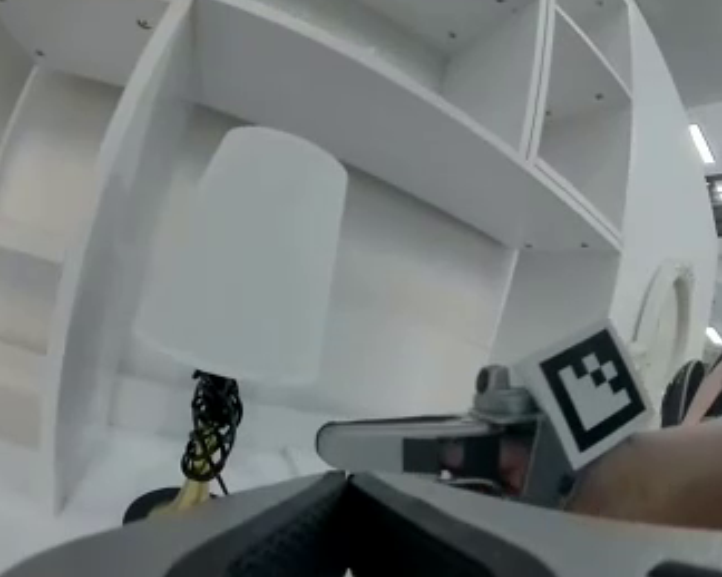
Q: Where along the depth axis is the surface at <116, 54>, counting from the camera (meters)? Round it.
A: About 0.31 m
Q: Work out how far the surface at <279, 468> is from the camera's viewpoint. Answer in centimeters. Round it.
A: About 46 cm
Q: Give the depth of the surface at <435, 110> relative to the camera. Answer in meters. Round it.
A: About 0.34 m
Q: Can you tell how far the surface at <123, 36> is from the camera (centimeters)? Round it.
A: About 28 cm
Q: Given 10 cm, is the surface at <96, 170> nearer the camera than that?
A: No
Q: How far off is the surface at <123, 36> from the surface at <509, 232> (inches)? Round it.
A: About 27 in
